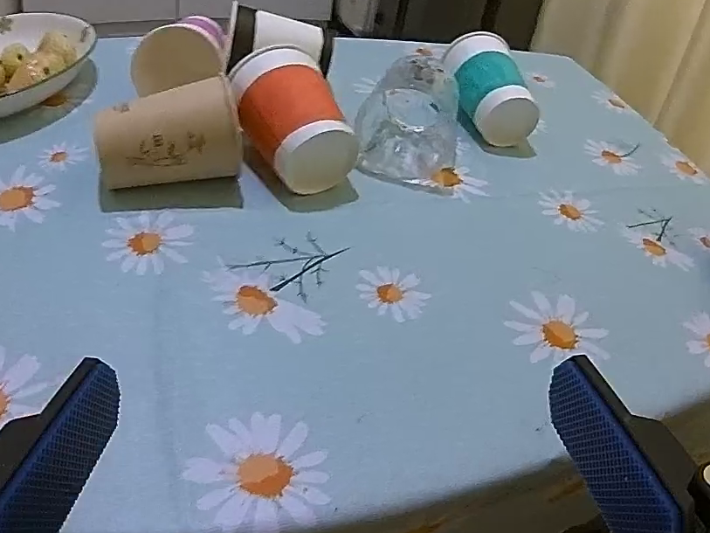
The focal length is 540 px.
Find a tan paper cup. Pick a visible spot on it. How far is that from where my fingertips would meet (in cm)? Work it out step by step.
Where the fingertips would meet: at (337, 354), depth ≈ 13.1 cm
Tan paper cup: at (172, 135), depth ≈ 31.3 cm
Ahead = object depth − fingertip depth = 31.3 − 13.1 = 18.2 cm
Right of the fingertips ≈ -10.0 cm
Down from the fingertips ≈ -8.2 cm
Distance = √(ahead² + right² + down²) = √(18.2² + (-10.0)² + (-8.2)²) = 22.3 cm
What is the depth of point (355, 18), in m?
1.645
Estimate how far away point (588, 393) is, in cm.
9.2
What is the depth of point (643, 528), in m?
0.066
